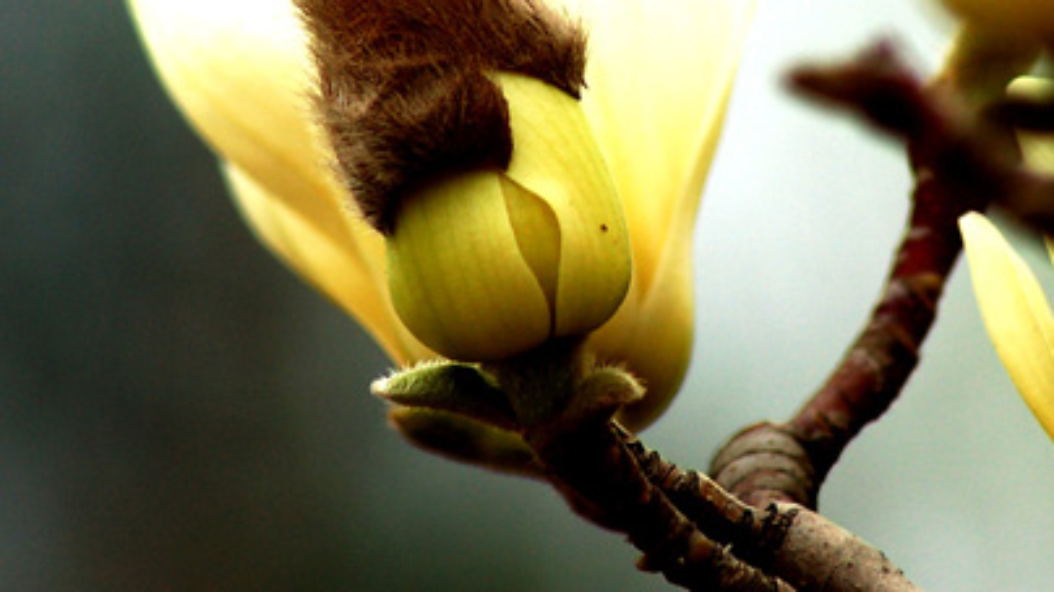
**Question:** Confirm or deny: the unopened bud at (x=515, y=238) is wider than 1 centimeter.
**Answer:** Yep.

**Question:** The unopened bud at (x=515, y=238) is how far from the camera (cm)? Number only.
**Answer:** 20.2

**Question:** how wide would u say the brown branch at (x=890, y=319) is
[cm] Number only.
**Answer:** 0.6

